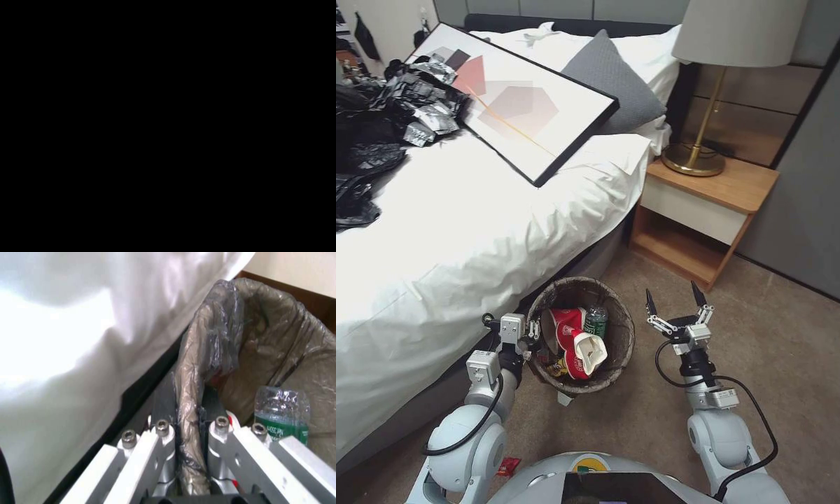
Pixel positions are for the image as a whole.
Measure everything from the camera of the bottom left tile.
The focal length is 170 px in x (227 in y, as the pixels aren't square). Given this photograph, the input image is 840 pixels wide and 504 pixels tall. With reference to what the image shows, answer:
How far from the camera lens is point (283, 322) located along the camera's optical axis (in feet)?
0.61

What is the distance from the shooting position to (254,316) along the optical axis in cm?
18.3

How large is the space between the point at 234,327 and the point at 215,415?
6.9 cm

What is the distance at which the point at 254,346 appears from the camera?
0.21 metres

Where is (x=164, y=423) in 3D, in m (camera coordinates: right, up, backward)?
(-0.002, -0.020, -0.101)

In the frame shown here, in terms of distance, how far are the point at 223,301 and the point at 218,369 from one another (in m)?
0.04

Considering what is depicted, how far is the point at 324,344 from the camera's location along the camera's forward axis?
180mm

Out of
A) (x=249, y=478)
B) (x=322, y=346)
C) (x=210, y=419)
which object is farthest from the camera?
(x=322, y=346)

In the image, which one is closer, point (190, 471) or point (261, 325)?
point (190, 471)

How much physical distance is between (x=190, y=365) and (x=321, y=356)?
16.6 cm

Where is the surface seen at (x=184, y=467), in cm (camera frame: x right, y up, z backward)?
(1.0, -3.9, -10.0)

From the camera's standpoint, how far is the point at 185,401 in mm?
110

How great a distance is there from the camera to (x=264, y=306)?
0.17 metres

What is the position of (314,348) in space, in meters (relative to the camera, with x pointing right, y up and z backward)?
(0.163, 0.026, -0.187)

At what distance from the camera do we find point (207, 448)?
4.25 inches

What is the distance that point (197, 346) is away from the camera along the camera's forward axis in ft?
0.41

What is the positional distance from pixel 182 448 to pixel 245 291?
129 mm

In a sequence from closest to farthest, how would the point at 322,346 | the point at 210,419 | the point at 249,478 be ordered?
the point at 249,478
the point at 210,419
the point at 322,346

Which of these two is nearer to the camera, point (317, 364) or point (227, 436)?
point (227, 436)

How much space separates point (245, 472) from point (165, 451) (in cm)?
4.0

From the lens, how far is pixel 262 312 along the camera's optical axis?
18.0 centimetres

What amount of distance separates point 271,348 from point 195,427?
0.16 metres
